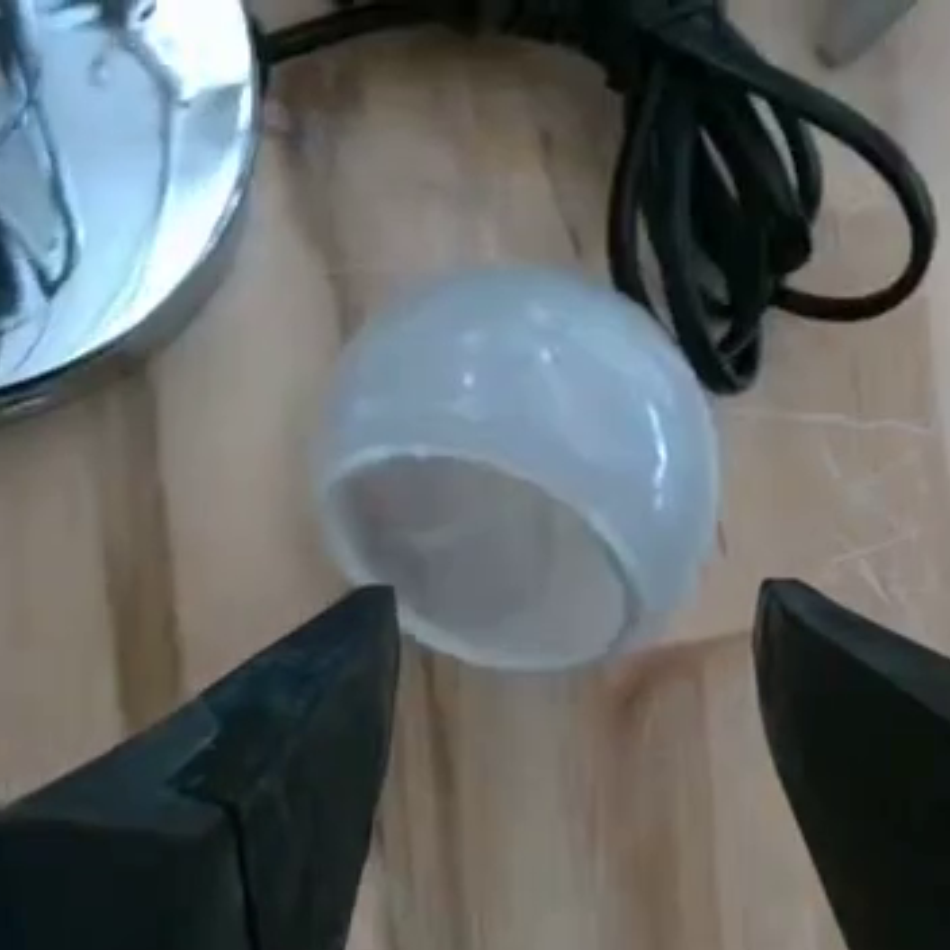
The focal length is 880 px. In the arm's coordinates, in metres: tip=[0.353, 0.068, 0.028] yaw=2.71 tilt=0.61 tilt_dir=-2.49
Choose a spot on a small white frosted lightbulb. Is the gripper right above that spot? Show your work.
Small white frosted lightbulb: pixel (516, 500)
Spot straight below the gripper: (550, 635)
Error right in the picture: about -0.008 m
Error up in the picture: about 0.017 m
Picture right, in the arm's axes = (cos(yaw), sin(yaw)) = (cos(2.71), sin(2.71)) = (-0.908, 0.418)
Picture up, in the arm's axes = (-sin(yaw), cos(yaw)) = (-0.418, -0.908)
Move = error right * picture right + error up * picture up = -0.008 * (-0.908, 0.418) + 0.017 * (-0.418, -0.908) = (0.000, -0.019) m
Target = tip + move = (0.353, 0.068) + (0.000, -0.019) = (0.353, 0.049) m
Length of the move = sqrt(0.000^2 + (-0.019)^2) = 0.019 m
Lined up (within 0.02 m)? 0.019 < 0.02, so yes
